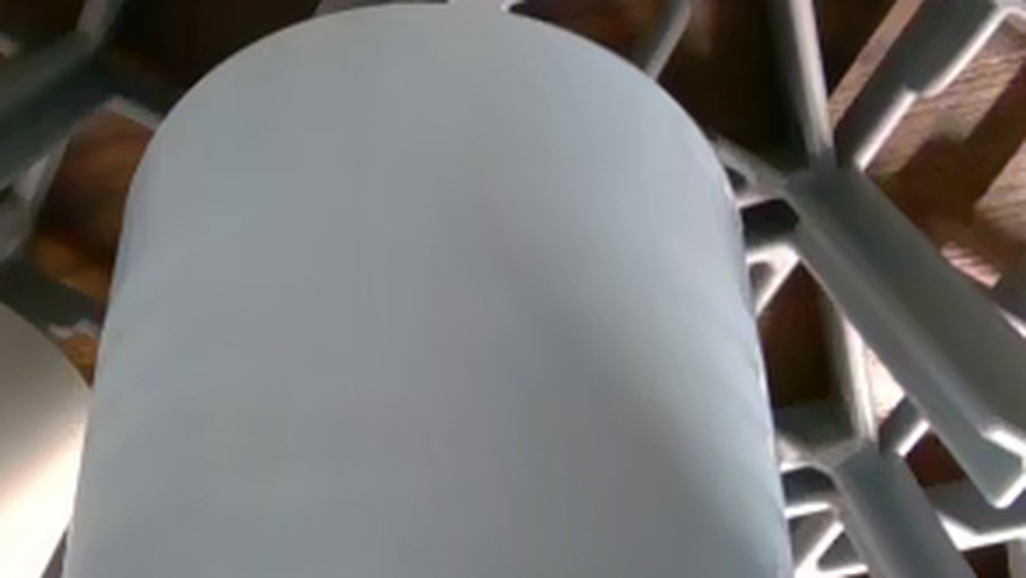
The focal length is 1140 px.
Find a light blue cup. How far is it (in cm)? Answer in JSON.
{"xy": [414, 425], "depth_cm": 7.9}
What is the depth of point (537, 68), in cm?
9.8
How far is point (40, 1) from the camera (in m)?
0.181
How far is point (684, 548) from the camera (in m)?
0.080
